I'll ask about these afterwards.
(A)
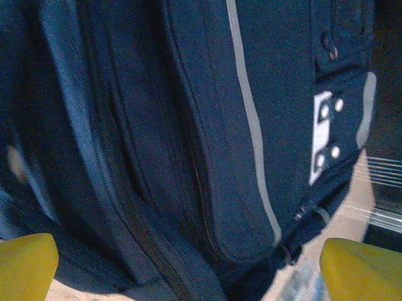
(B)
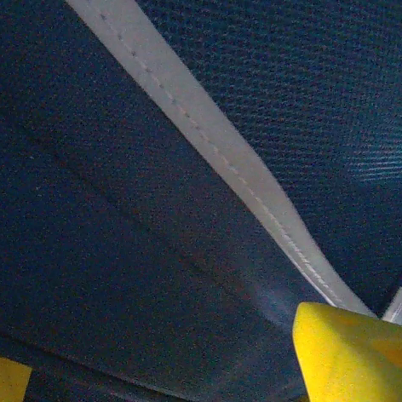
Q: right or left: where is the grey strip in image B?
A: left
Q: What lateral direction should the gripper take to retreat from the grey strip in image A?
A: left
